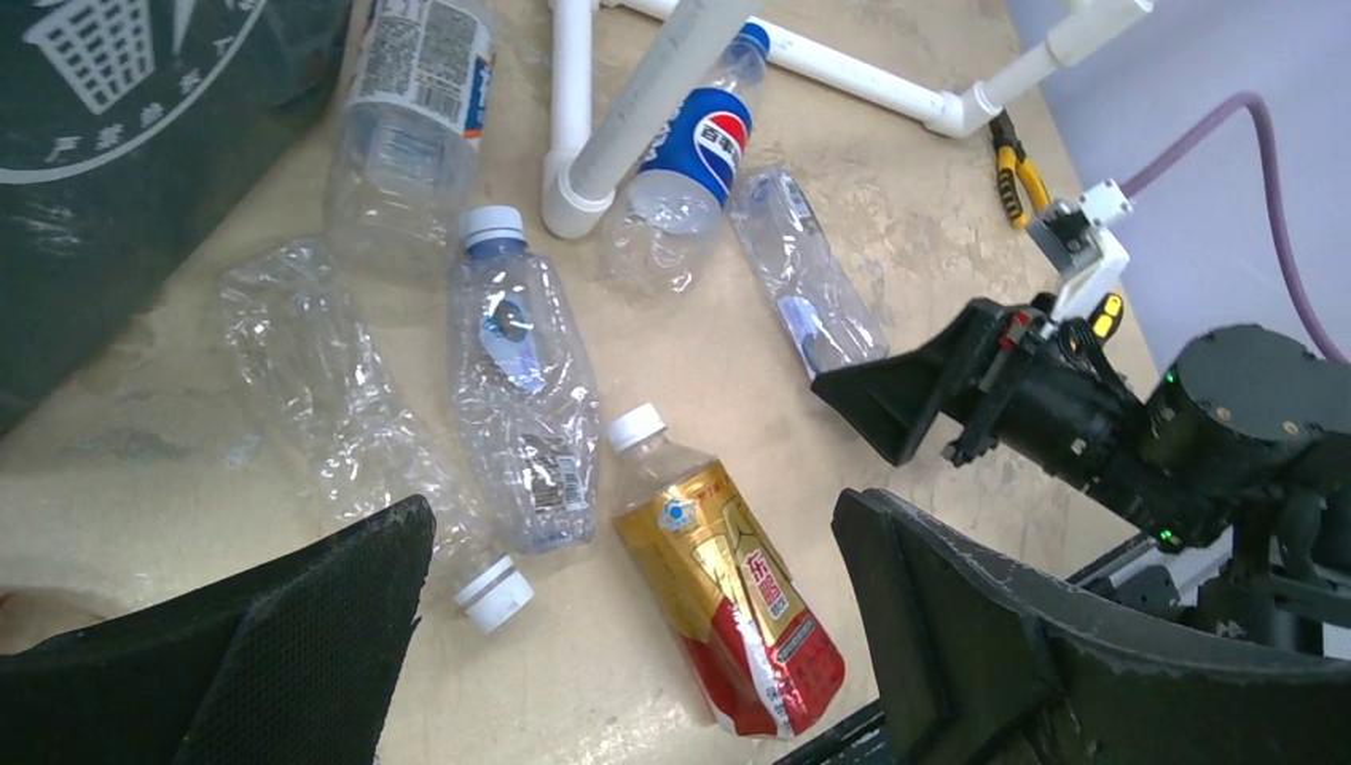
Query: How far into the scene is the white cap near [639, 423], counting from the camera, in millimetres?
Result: I'd estimate 361 millimetres.
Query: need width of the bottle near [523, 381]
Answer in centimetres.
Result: roughly 7.2 centimetres
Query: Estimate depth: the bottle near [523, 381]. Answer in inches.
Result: Somewhere near 13.9 inches.
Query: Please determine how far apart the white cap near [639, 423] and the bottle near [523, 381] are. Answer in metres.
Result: About 0.064 metres.
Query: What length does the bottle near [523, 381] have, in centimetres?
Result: Somewhere around 17.9 centimetres.
